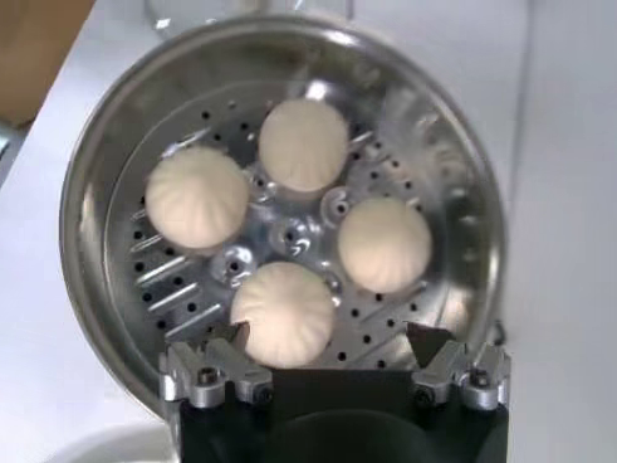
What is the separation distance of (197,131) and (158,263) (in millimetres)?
117

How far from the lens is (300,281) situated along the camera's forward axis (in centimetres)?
28.7

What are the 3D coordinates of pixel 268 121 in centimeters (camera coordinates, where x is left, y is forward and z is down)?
(3.2, 33.1, -8.8)

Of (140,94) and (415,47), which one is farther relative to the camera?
(415,47)

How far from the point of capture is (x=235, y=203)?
0.303 meters

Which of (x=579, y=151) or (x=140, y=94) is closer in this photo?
(x=140, y=94)

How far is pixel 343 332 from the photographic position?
0.329m

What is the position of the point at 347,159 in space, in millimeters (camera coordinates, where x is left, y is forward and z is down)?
(-34, 359, -63)

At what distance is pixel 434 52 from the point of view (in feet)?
1.984

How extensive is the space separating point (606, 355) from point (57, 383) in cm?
65.8

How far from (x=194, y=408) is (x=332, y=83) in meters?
0.294

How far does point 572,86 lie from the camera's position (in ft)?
2.083

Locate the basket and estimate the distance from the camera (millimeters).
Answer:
(98, 164), 277 millimeters

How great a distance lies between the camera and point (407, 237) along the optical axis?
30.9cm

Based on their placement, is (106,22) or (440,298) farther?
(106,22)

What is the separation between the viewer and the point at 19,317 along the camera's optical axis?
0.416 m

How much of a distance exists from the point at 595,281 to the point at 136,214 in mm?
588

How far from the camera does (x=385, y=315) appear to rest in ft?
1.103
